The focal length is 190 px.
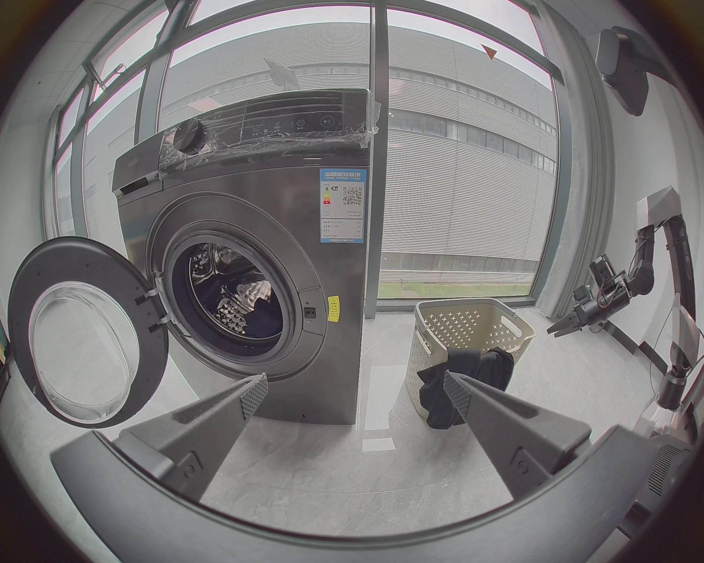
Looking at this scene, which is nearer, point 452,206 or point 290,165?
point 290,165

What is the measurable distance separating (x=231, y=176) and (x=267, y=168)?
0.213ft

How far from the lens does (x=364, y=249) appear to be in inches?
11.73

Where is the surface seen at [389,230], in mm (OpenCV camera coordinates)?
(217, -292, 1060)

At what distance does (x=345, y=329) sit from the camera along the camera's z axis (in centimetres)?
36.1

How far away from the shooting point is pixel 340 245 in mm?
295

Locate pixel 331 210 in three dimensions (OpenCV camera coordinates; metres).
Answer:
(-0.030, -0.105, 0.272)

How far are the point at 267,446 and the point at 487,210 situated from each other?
160.2 centimetres

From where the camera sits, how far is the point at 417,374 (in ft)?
1.700

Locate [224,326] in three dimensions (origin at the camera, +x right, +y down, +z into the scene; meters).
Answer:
(-0.363, 0.132, 0.480)

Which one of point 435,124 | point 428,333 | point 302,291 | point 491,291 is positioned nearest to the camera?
point 302,291

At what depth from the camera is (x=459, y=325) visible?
680mm

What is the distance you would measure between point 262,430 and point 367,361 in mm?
511

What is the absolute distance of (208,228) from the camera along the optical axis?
291 mm

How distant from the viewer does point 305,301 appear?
346 millimetres

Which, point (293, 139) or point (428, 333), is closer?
point (293, 139)

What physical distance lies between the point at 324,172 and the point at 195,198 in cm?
23.7

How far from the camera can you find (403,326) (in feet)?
3.536

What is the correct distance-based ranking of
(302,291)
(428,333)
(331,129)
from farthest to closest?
(428,333)
(302,291)
(331,129)

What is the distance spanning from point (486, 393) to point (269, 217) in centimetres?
32.1

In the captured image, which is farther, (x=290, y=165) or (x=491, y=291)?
(x=491, y=291)

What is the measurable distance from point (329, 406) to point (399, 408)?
11.45 inches

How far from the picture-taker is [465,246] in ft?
3.663
